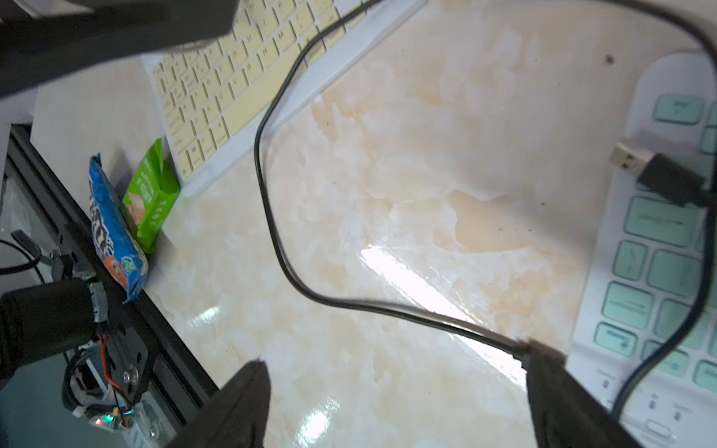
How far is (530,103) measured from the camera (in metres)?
0.148

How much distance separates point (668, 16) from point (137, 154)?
1.301ft

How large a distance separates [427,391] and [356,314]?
5.6 centimetres

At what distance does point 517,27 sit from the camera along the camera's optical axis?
0.483 ft

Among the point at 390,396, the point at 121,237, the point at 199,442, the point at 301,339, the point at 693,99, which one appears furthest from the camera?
the point at 121,237

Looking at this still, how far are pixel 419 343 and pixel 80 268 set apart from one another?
14.88 inches

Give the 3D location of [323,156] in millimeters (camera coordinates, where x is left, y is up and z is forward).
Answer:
(21, 41, 219)

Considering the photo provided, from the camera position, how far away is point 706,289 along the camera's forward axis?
11.8 centimetres

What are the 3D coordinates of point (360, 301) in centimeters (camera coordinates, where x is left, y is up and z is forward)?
(-0.2, -4.3, 21.6)

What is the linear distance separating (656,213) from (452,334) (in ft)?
0.352

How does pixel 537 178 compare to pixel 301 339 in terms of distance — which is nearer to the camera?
pixel 537 178

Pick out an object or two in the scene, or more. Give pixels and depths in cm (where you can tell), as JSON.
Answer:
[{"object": "marble-look tabletop", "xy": [421, 208], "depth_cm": 18.6}, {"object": "black cable", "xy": [259, 156]}]

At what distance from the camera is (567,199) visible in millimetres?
145

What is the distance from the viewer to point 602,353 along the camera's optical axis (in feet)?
0.466

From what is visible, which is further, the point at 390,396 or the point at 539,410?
the point at 390,396

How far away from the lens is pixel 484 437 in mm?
180

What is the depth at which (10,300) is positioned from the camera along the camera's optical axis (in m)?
0.325

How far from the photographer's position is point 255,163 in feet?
0.809
